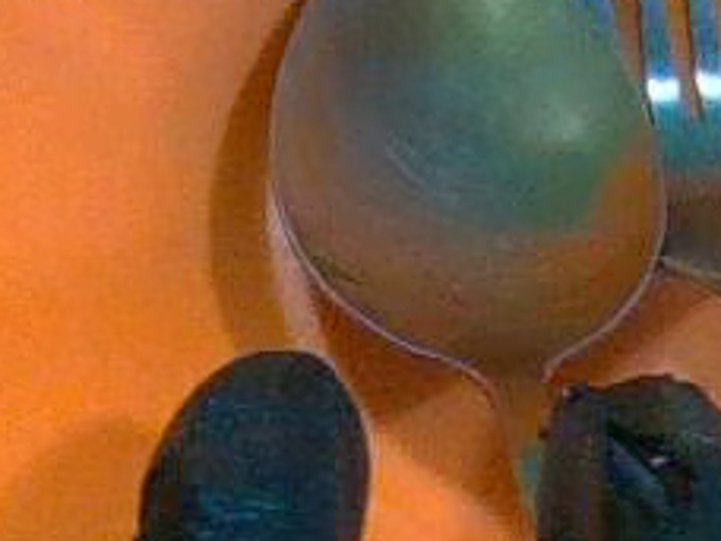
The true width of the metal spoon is 4.5 cm.
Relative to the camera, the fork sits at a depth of 14.4 cm.
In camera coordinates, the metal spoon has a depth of 12.4 cm.
